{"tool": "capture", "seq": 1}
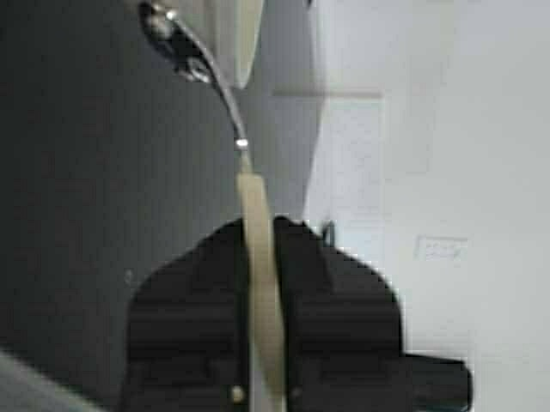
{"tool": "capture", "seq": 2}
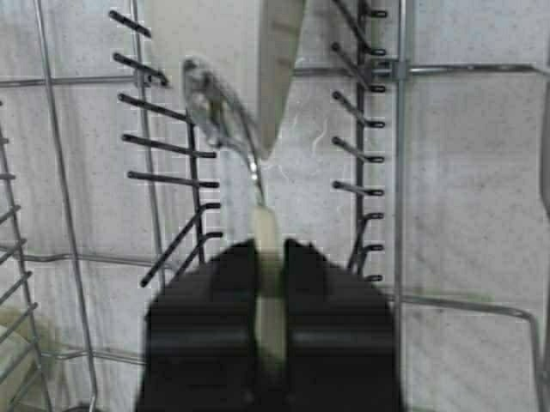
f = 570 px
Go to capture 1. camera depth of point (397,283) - 1.39 m
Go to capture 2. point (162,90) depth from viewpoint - 0.33 m
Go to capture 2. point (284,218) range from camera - 0.34 m
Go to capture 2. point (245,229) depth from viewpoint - 0.34 m
